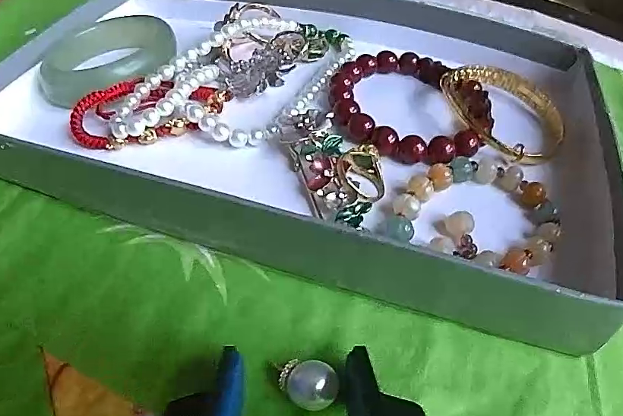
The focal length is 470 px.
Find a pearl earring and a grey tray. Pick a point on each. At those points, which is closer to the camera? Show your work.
Pearl earring: pixel (313, 383), depth ≈ 11.8 cm
Grey tray: pixel (604, 142), depth ≈ 15.7 cm
Compare the depths: 11.8 < 15.7
Answer: pearl earring
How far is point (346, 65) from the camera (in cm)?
21.4
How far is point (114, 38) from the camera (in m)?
0.247
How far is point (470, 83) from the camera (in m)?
0.200
